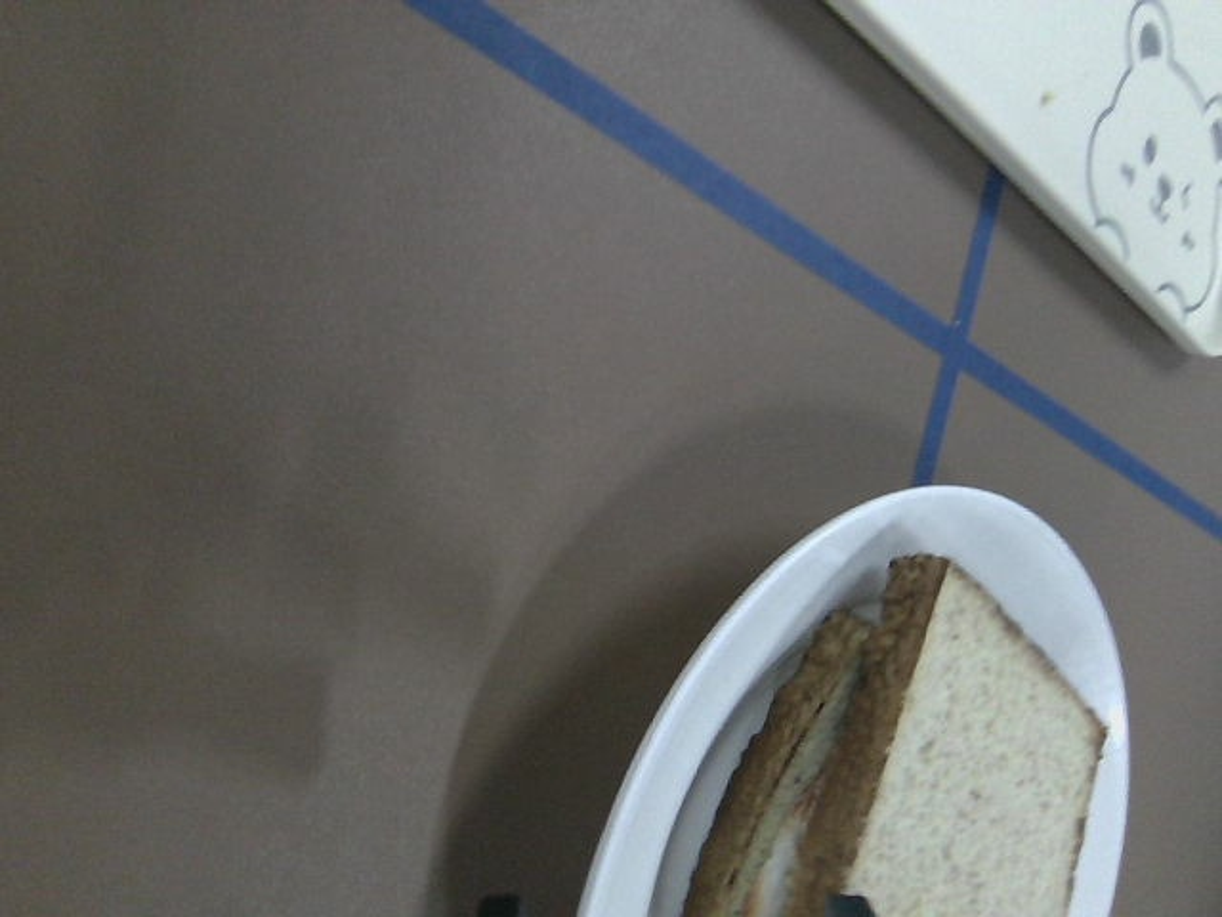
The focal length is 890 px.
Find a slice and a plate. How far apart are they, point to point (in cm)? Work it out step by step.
Slice: pixel (787, 753), depth ~ 22.2 cm
Plate: pixel (715, 707), depth ~ 20.5 cm
Difference in the image plane ~ 2.6 cm
Depth difference = 22.2 - 20.5 = 1.7 cm
Total distance = sqrt(difference in the image plane**2 + depth difference**2) = sqrt(2.6**2 + 1.7**2) = 3.1 cm
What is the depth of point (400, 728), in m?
0.187
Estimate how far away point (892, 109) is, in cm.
26.5
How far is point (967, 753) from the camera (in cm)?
22.6
